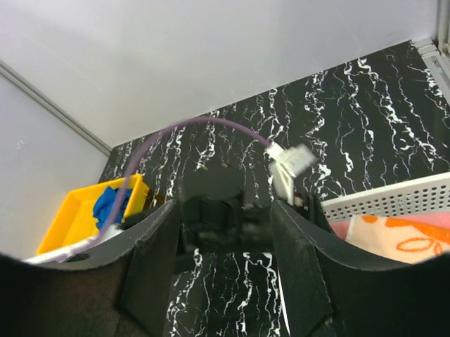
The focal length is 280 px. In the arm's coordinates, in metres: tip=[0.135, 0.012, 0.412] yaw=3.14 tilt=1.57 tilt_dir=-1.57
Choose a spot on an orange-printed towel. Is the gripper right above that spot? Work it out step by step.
Orange-printed towel: at (406, 241)
Where the gripper would land: (356, 331)
Gap right in the image ≈ 0.103 m
Gap up in the image ≈ 0.073 m
Image right, in the arm's axes = (cos(yaw), sin(yaw)) = (cos(3.14), sin(3.14)) = (-1.000, 0.002)
Image up, in the arm's axes = (-sin(yaw), cos(yaw)) = (-0.002, -1.000)
Move = gap right × image right + gap up × image up = 0.103 × (-1.000, 0.002) + 0.073 × (-0.002, -1.000) = (-0.103, -0.073) m
Target = tip + move = (0.135, 0.012) + (-0.103, -0.073) = (0.032, -0.061) m
Length of the move = √((-0.103)² + (-0.073)²) = 0.126 m
Lined up (within 0.02 m)? 0.126 ≥ 0.02, so no
